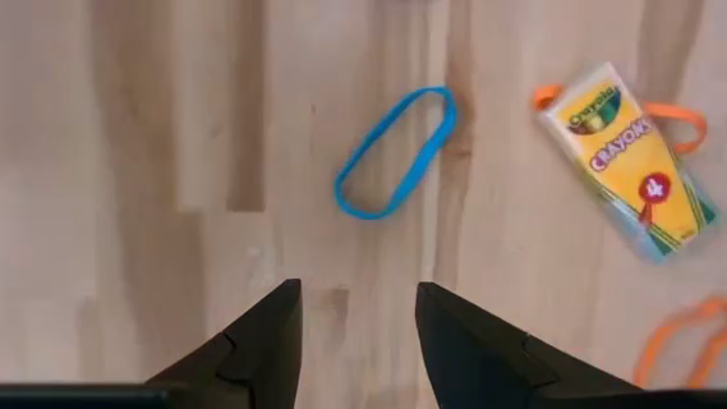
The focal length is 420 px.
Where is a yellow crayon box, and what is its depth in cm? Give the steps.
Location: (631, 161)
Edge pixels: (595, 188), (664, 138)
Size in pixels = √((664 - 595)² + (188 - 138)²) = 85 px
Real size ≈ 3.7 cm
Distance = focal length · real size / size in pixels = 420 · 3.7 / 85 = 18.3 cm
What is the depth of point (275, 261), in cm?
21.8
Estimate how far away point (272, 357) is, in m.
0.070
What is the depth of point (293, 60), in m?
0.203
